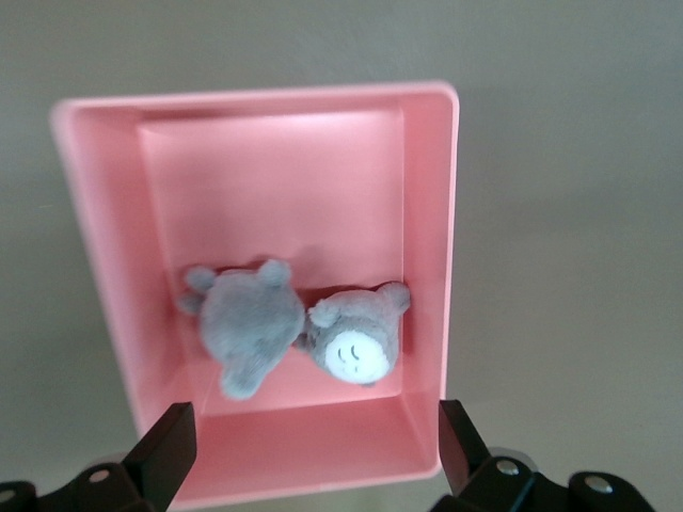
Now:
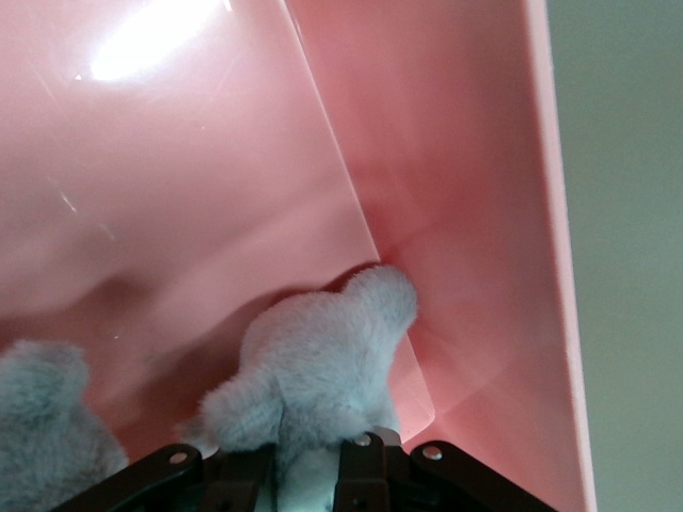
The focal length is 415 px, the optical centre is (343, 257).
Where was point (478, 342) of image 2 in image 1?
[425, 338]
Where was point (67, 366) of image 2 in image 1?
[282, 283]
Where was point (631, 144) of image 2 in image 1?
[555, 293]
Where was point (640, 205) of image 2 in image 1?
[557, 328]
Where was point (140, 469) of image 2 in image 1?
on the gripper
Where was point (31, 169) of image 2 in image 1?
[296, 213]
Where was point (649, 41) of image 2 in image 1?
[573, 247]
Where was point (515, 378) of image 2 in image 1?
[431, 354]
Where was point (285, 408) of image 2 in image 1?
[348, 324]
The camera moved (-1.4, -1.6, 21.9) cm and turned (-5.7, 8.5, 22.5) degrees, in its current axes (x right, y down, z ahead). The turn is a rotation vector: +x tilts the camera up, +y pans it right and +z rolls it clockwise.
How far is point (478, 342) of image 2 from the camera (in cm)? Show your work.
Same point in image 1: (425, 338)
Lens distortion: small
Without the rotation = (425, 338) rotated by (5.7, -8.5, -22.5) degrees = (379, 271)
Parallax in x = 379 − 478 = -99 px
Pixels from centre = 379 − 343 = 36 px
Depth = (focal length × move right − pixels from centre × move ahead) / parallax = (415 × (-1.4) − 36 × 21.9) / (-99) = (-581 − 788.4) / (-99) = -1369.4 / (-99) = 13.8 cm
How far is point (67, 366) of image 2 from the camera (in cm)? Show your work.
Same point in image 1: (282, 283)
Lens distortion: small
Without the rotation = (282, 283) rotated by (5.7, -8.5, -22.5) degrees = (226, 277)
Parallax in x = 226 − 67 = 159 px
Pixels from centre = 226 − 343 = -117 px
Depth = (focal length × move right − pixels from centre × move ahead) / parallax = (415 × (-1.4) − (-117) × 21.9) / 159 = (-581 − (-2562.3)) / 159 = 1981.3 / 159 = 12.5 cm
